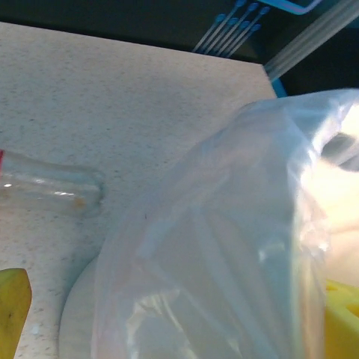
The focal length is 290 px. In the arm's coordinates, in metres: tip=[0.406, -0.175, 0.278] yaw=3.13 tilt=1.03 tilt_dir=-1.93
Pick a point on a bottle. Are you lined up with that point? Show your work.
Bottle: at (5, 180)
Spot straight below the gripper: (28, 312)
Gap right in the image: about -0.050 m
Gap up in the image: about 0.117 m
Image right, in the arm's axes = (cos(yaw), sin(yaw)) = (cos(3.13), sin(3.13)) = (-1.000, 0.012)
Image up, in the arm's axes = (-sin(yaw), cos(yaw)) = (-0.012, -1.000)
Move = gap right * image right + gap up * image up = -0.050 * (-1.000, 0.012) + 0.117 * (-0.012, -1.000) = (0.049, -0.118) m
Goal = tip + move = (0.406, -0.175) + (0.049, -0.118) = (0.455, -0.293) m
Distance to move = sqrt(0.049^2 + (-0.118)^2) = 0.128 m
Lined up (within 0.02 m)? 0.128 >= 0.02, so no
